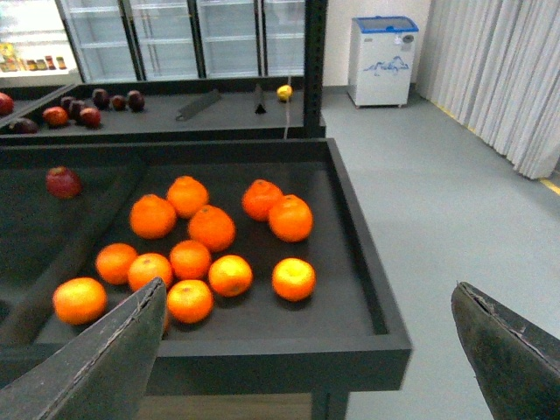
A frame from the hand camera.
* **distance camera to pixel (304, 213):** 71.5 cm
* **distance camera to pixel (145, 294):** 8.9 cm
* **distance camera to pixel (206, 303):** 56.3 cm
